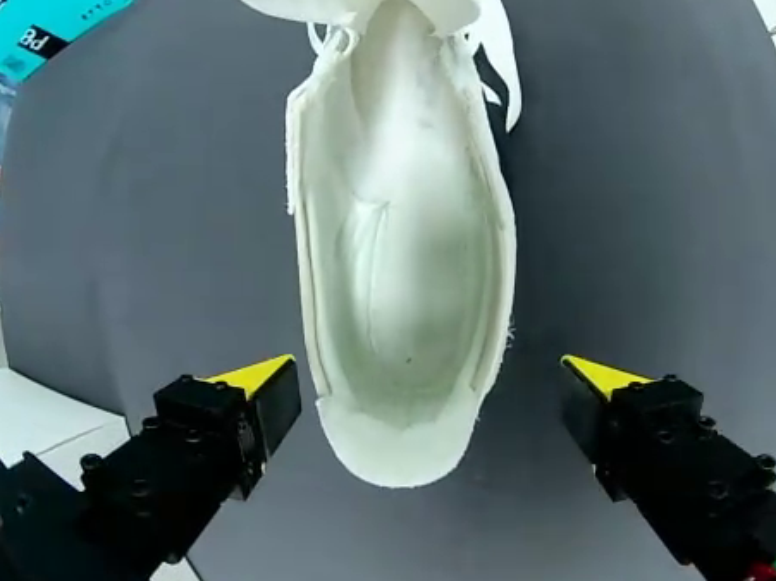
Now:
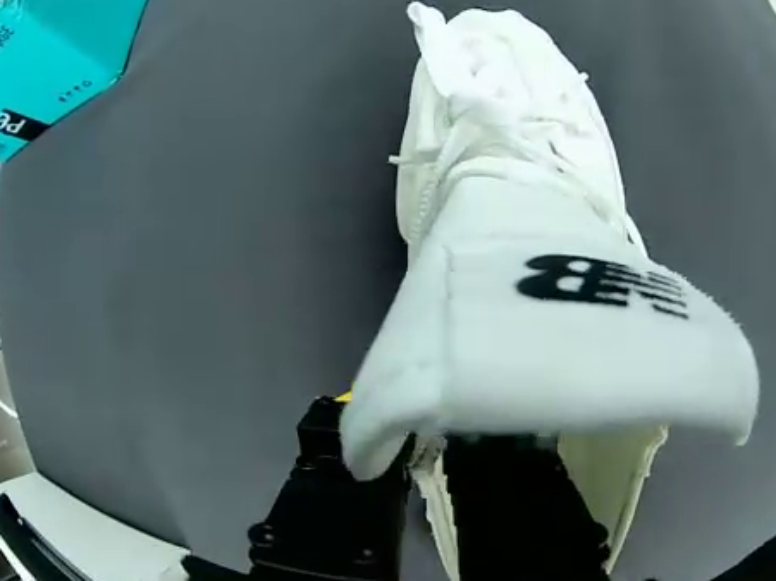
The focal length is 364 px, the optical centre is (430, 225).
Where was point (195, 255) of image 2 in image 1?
[174, 113]
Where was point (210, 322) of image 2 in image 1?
[176, 163]
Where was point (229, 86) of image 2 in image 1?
out of view
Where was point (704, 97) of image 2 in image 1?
[627, 5]
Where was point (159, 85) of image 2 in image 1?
out of view
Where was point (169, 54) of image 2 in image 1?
out of view
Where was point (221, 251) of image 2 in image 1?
[195, 107]
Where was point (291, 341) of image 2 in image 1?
[234, 171]
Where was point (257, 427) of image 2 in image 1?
[194, 255]
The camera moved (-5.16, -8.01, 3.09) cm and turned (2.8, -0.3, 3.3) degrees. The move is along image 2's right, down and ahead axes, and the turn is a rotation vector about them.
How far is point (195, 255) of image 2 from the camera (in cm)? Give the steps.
Match in image 1: (174, 113)
Lens distortion: too large to triangulate
Depth by eye ≈ 18.6 cm
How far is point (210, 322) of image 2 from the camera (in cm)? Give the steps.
Match in image 1: (176, 163)
Lens distortion: too large to triangulate
Depth by eye ≈ 18.0 cm
